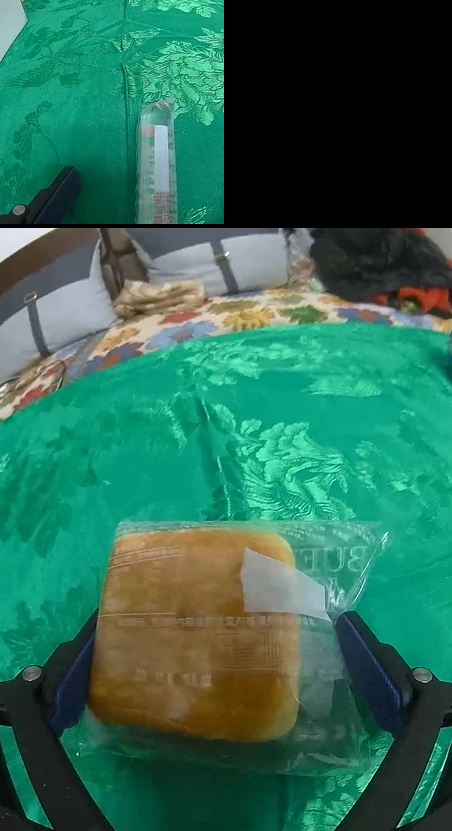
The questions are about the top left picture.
Query: Estimate the distance between the camera and the green cloth at (83, 74). In cm, please. Number only.
Result: 17.7
Query: how far away is the green cloth at (83, 74) from the surface at (43, 154)
In cm, please. Number only.
Result: 8.2
Query: Depth reading at the surface at (0, 99)? In cm, please. Number only.
Result: 18.7
